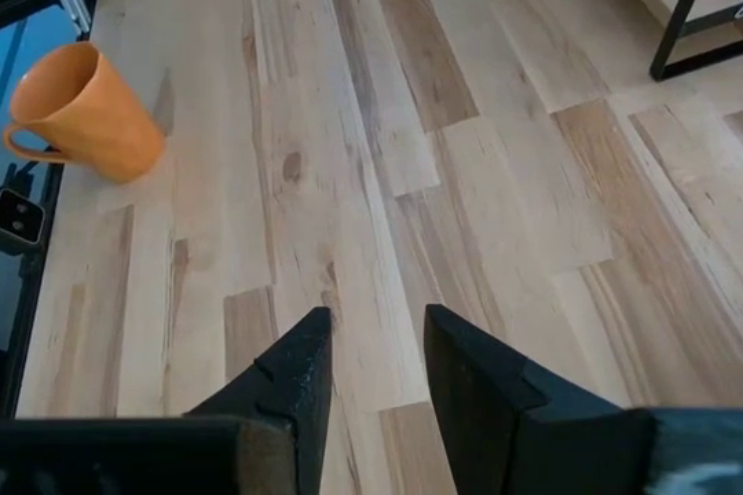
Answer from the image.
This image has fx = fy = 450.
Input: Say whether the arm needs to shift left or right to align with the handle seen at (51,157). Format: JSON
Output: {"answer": "left"}
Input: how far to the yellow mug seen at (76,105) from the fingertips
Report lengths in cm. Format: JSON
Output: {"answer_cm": 33.8}
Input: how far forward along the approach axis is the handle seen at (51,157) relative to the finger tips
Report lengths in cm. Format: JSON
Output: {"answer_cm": 31.2}
